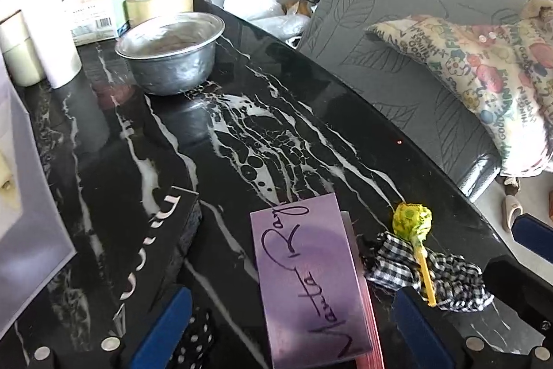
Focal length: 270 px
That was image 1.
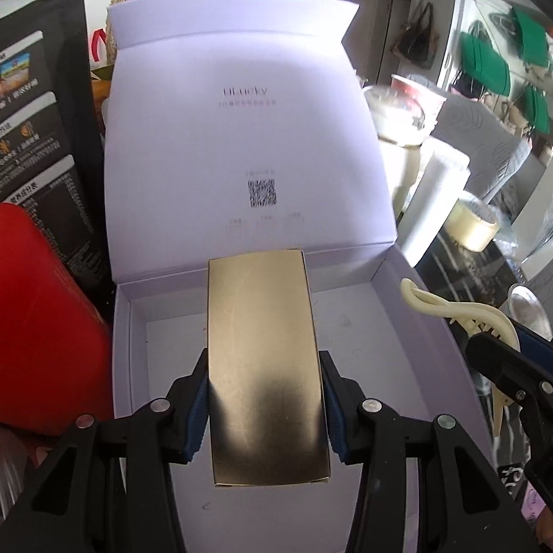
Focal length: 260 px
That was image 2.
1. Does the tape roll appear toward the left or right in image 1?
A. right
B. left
B
